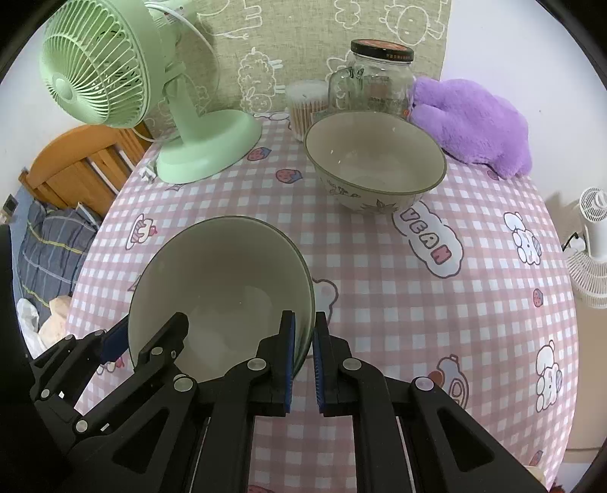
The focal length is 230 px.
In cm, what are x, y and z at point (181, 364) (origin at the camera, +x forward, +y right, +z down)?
(13.6, -8.4, 7.3)

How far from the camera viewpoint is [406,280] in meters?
0.189

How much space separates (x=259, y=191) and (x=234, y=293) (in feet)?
0.428

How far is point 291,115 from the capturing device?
0.259 meters

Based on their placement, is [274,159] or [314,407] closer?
[314,407]

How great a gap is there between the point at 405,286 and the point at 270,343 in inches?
5.37

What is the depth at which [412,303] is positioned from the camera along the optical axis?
179 millimetres

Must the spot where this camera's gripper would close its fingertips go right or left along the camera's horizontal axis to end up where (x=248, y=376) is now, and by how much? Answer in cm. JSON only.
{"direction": "left", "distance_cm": 1.9}

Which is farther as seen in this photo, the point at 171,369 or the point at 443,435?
the point at 171,369

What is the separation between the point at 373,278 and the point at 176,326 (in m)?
0.157

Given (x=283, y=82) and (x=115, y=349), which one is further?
(x=283, y=82)

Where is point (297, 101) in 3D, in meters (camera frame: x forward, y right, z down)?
(0.231, -0.004, -0.187)

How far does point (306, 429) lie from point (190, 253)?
15.5cm

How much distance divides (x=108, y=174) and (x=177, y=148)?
0.396 meters

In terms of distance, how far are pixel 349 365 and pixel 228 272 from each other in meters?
0.112

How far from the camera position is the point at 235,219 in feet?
0.467

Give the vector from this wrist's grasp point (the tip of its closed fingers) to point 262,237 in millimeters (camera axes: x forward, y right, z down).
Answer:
(11, -25, -50)

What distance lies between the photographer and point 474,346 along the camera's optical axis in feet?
0.505

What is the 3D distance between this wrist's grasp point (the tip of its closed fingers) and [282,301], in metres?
0.025

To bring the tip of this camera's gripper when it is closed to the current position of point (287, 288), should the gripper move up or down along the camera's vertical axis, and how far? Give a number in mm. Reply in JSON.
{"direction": "up", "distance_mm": 19}

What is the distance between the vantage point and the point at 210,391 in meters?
0.069

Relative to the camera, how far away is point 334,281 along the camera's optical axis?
194 mm

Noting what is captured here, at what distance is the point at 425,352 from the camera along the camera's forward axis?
6.28 inches

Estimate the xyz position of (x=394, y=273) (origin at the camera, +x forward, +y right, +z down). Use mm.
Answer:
(193, 81, 12)

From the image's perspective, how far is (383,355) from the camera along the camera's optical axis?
0.163 meters

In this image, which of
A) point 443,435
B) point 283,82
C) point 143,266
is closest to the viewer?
point 443,435

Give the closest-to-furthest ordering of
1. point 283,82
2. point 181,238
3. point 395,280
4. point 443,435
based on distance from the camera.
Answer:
point 443,435 → point 181,238 → point 395,280 → point 283,82
